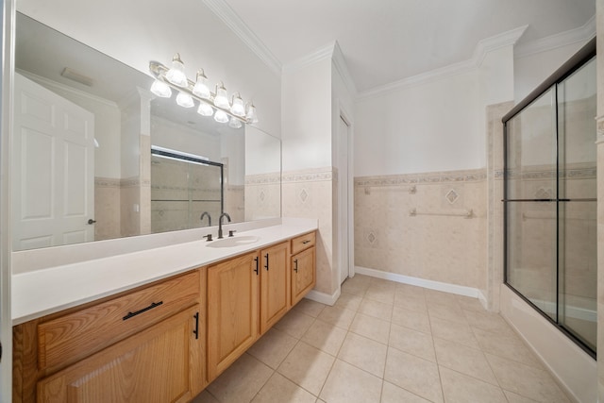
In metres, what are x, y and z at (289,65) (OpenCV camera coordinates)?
(-0.14, -1.53, 2.09)

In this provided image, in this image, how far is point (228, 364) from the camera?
1.01 metres

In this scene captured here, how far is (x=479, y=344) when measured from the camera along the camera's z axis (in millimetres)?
1389

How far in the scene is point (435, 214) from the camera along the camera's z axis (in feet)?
7.33

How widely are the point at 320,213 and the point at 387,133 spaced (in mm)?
1521

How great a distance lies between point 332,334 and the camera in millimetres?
1494

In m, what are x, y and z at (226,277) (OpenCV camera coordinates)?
(-0.41, 0.41, 1.00)

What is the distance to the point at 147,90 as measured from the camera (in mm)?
1159

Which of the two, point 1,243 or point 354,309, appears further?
point 354,309

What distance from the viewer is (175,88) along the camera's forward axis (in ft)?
4.11

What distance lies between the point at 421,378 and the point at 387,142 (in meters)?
2.35

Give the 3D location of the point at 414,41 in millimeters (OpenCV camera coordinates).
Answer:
(1108, -1567, 1829)

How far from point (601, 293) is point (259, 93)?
2.48 meters

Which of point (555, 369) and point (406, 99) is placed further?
point (406, 99)

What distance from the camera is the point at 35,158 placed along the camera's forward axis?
0.80 metres

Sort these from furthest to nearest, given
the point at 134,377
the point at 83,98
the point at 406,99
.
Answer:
the point at 406,99 → the point at 83,98 → the point at 134,377

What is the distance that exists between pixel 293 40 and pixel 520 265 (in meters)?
2.96

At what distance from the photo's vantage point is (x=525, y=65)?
188 cm

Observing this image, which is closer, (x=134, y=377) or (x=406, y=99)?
(x=134, y=377)

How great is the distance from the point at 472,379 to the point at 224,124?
248 centimetres

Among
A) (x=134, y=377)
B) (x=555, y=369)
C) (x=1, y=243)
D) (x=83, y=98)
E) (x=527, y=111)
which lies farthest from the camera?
(x=527, y=111)

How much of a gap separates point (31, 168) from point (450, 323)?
2.84 m

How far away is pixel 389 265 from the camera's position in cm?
247
